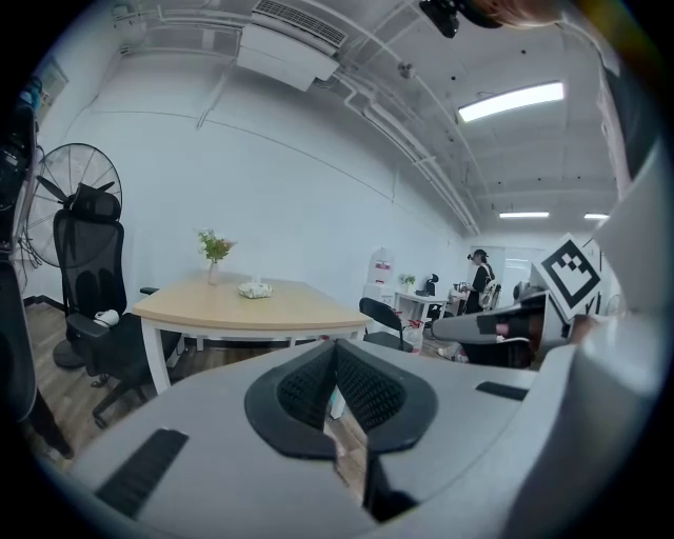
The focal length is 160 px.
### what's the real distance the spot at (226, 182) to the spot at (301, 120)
1.144 metres.

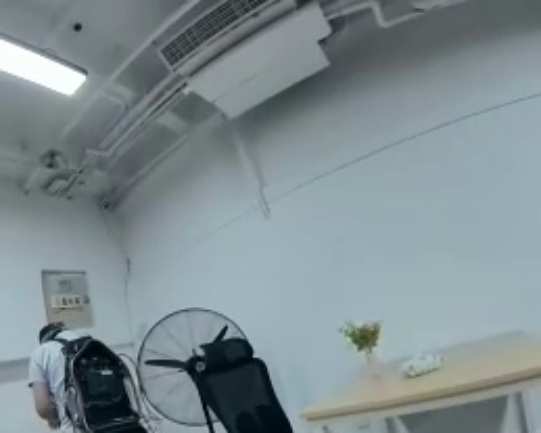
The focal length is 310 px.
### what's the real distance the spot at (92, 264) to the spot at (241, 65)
2.284 metres.

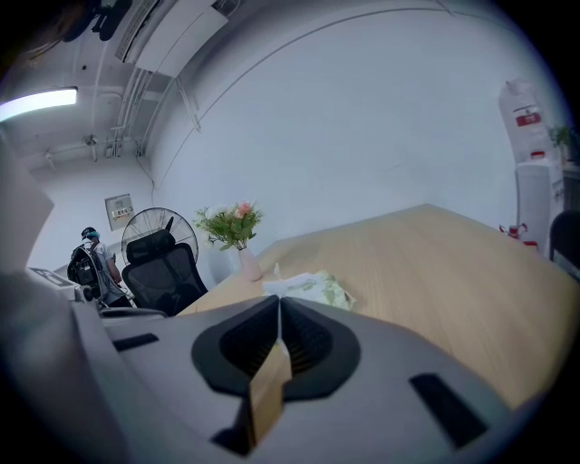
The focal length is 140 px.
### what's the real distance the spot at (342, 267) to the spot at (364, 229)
0.297 metres.

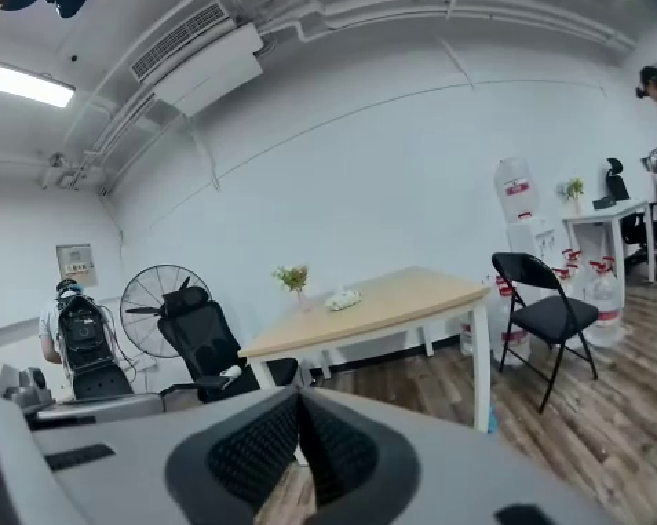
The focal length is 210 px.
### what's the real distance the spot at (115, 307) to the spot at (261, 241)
2.125 metres.

